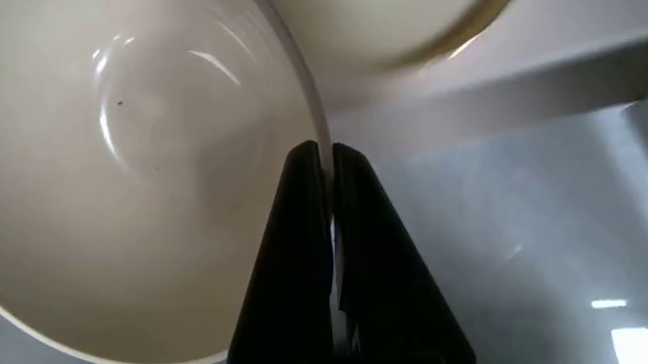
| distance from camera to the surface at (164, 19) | 15 centimetres. |
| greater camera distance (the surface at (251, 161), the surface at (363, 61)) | The surface at (363, 61). |
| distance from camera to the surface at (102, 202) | 17 centimetres. |
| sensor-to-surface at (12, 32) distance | 15 centimetres. |
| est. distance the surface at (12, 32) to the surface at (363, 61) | 17 centimetres. |
